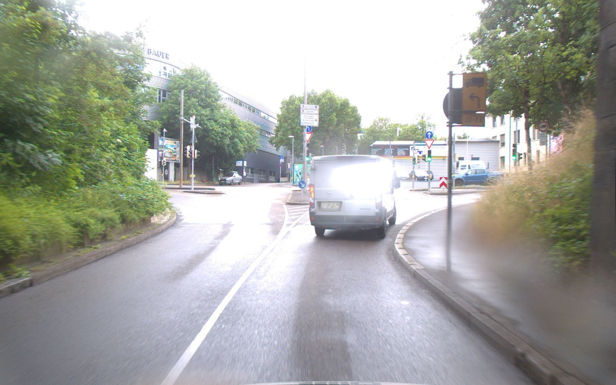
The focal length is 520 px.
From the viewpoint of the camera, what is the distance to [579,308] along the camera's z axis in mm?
6151

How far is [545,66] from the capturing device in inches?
646

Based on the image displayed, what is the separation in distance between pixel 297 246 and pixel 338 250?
123cm

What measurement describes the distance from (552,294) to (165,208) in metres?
14.0

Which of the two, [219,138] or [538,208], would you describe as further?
[219,138]

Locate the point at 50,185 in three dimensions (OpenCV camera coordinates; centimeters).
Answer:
(-626, -10, 1234)

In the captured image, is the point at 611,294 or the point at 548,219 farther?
the point at 548,219

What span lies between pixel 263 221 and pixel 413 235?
6.63 m

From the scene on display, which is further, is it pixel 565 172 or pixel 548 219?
pixel 565 172

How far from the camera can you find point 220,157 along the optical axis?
256ft

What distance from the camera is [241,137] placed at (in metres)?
72.3

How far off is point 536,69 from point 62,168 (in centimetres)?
1416

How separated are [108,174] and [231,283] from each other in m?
9.77

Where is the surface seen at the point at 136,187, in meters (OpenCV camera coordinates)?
(-5.64, -0.05, 16.56)

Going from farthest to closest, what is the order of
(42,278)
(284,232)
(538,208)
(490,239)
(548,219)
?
(284,232)
(490,239)
(538,208)
(548,219)
(42,278)

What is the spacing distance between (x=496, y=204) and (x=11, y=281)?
9.43 m

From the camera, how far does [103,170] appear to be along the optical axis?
15914mm

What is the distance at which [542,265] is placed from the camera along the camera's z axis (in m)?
7.94

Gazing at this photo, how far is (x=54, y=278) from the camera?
840 cm

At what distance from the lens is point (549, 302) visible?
642 centimetres

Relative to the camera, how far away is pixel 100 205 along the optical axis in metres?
12.2

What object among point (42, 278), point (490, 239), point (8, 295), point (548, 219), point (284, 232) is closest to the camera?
point (8, 295)

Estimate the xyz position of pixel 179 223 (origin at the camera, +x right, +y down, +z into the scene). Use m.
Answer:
(-4.57, 1.10, 17.79)
